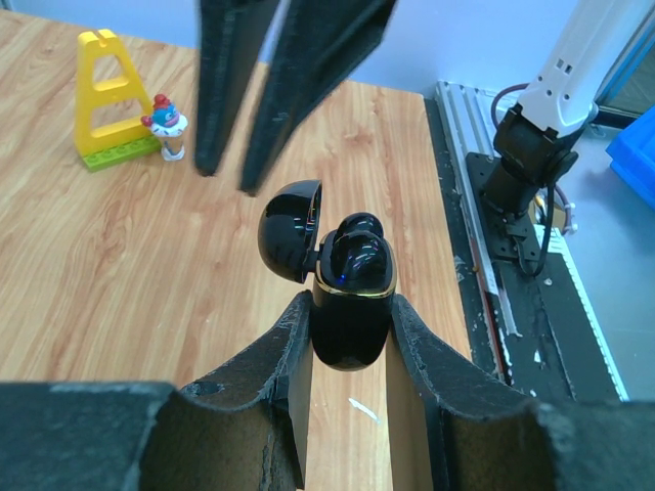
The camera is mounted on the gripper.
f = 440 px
Input: What's the 3D distance the spot at pixel (477, 129) to the spot at pixel (478, 27)? Report lengths in m. Digits only.
Output: 0.172
Input: Estimate the camera's range to the spot at pixel (560, 81). Report lengths in m. Digits only.
Output: 0.433
Input: Estimate the distance between the camera and the spot at pixel (481, 229). Report lengths in m. Digits only.
Output: 0.558
Input: Of the two, the spot at pixel (478, 27) and the spot at pixel (547, 332), which one is farther back?
Output: spot at pixel (478, 27)
Input: Say whether the spot at pixel (477, 129) is located less than 1 meter from the camera that shot this. Yes or no?
Output: Yes.
Input: Is the spot at pixel (356, 293) out past 0.056 meters from the camera? Yes or no?
Output: Yes.
